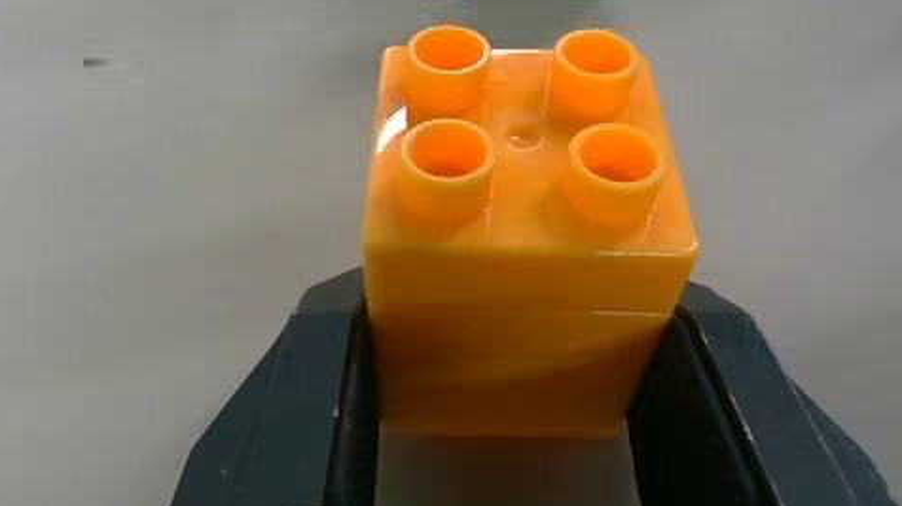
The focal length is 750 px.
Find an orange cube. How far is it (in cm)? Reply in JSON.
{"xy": [529, 234], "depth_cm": 7.2}
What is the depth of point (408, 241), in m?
0.071
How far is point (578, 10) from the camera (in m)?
0.155
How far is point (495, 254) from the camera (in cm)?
7.1
